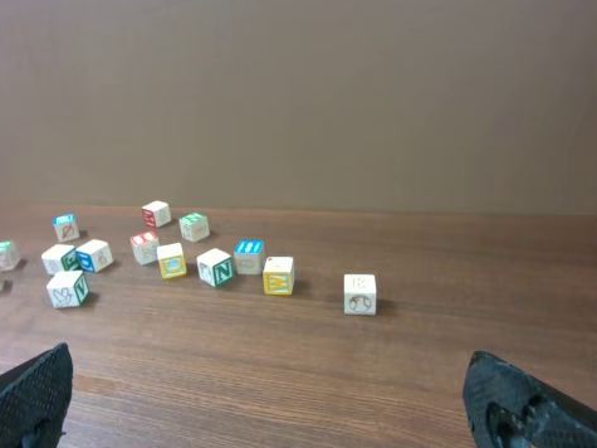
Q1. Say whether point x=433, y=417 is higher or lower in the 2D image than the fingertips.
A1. Lower.

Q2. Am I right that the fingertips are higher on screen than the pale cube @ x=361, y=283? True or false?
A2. False.

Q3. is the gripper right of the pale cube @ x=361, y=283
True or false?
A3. False.

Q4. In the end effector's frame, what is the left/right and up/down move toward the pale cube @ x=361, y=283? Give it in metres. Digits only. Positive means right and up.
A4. 0.088, -0.150

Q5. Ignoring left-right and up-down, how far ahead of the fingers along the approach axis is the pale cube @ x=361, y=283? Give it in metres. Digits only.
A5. 0.265

